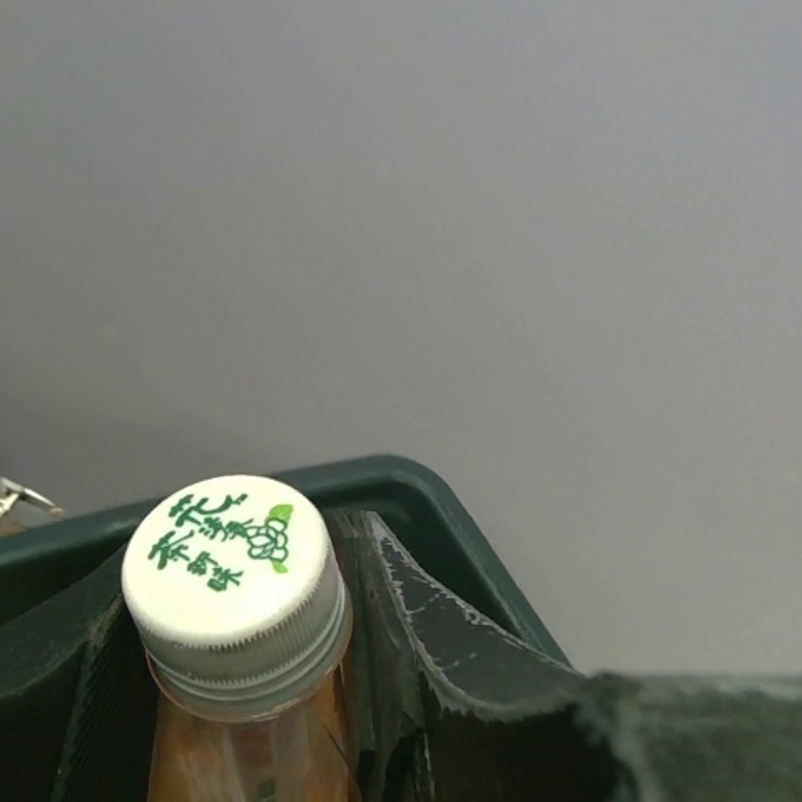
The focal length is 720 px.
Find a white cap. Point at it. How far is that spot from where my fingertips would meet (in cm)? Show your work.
Where the fingertips would meet: pixel (267, 525), depth ≈ 14.8 cm
White cap: pixel (234, 585), depth ≈ 9.5 cm
Ahead = object depth − fingertip depth = 9.5 − 14.8 = -5.3 cm
Right of the fingertips ≈ -0.2 cm
Down from the fingertips ≈ -0.1 cm
Distance = √(ahead² + right² + down²) = √((-5.3)² + (-0.2)² + (-0.1)²) = 5.3 cm
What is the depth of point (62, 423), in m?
0.553
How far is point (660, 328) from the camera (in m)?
0.344
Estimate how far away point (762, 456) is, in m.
0.369
